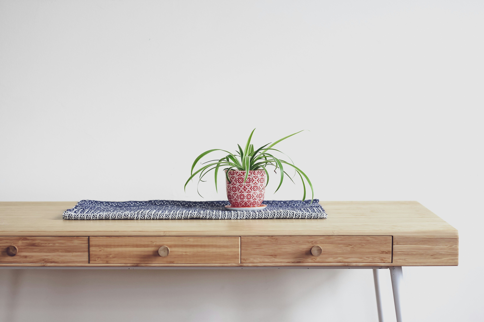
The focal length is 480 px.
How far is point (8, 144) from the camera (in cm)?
171.2
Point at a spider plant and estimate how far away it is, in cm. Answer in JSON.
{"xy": [250, 163], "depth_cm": 143.0}
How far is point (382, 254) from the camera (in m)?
1.22
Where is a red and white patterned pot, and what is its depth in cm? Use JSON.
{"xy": [246, 188], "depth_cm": 141.2}
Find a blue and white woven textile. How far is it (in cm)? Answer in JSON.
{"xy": [192, 210], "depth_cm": 138.9}
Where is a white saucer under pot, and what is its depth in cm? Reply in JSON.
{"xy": [245, 208], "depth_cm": 142.7}
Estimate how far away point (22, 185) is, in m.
1.72
